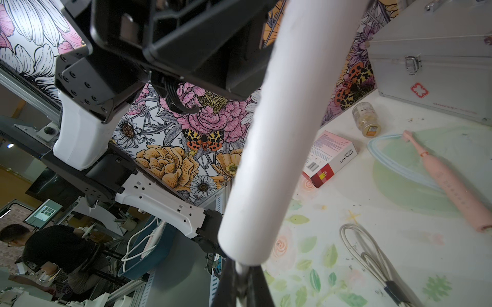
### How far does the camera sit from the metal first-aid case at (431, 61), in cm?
~32.3 centimetres

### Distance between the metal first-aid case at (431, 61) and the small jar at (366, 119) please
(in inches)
~5.6 inches

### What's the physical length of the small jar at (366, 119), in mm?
~96 millimetres

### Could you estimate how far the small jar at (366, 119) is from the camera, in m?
~0.430 metres

